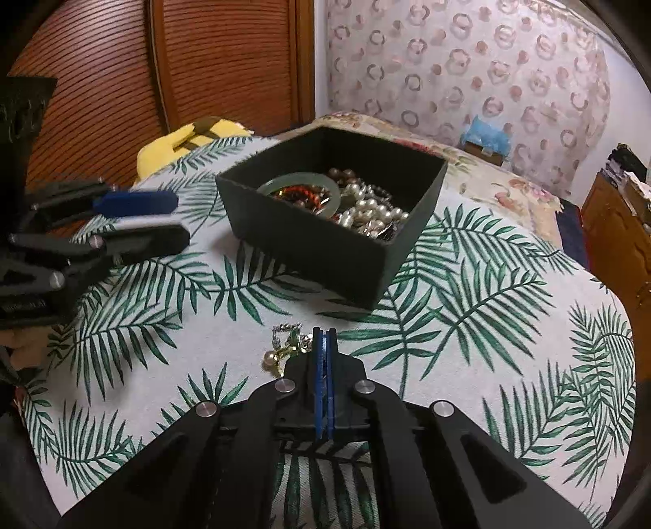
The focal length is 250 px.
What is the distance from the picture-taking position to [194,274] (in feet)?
0.56

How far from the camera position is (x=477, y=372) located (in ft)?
0.39

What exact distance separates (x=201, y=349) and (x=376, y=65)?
7.197 feet

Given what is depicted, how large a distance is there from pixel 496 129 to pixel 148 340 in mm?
2105

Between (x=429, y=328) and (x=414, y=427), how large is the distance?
3.39 inches

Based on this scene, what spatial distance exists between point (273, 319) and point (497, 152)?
1904mm

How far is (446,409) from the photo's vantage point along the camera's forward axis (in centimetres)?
6.3

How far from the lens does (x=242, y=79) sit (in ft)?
2.54

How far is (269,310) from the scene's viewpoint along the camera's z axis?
0.498 ft

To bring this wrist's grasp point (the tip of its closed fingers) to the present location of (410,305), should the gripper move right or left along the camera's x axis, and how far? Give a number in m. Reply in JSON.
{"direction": "right", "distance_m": 0.054}

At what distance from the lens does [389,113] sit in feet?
5.56

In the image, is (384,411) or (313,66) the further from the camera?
(313,66)

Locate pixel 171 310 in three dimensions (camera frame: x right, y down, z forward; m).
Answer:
(-0.107, 0.025, 0.151)

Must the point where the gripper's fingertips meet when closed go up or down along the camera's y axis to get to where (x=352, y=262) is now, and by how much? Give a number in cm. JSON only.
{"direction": "up", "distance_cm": 4.3}

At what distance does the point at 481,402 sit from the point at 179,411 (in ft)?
0.56

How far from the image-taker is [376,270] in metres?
0.12

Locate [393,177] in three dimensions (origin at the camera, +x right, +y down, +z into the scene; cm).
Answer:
(6.2, -8.7, 20.6)

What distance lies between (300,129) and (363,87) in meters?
1.11

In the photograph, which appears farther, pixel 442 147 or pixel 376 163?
pixel 442 147

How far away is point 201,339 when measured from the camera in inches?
5.43

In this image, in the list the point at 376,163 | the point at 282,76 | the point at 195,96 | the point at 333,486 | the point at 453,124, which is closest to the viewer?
the point at 333,486

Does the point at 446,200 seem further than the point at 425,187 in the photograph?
Yes

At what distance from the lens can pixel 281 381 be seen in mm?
80

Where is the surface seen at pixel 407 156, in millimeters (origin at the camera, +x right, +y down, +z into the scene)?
(70, -99, 187)

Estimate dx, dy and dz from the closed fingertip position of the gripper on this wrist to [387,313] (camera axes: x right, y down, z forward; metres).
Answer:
(0.037, -0.013, 0.020)

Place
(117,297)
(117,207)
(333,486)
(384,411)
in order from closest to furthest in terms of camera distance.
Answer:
(384,411) → (333,486) → (117,207) → (117,297)

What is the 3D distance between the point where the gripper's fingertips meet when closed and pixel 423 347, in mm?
57
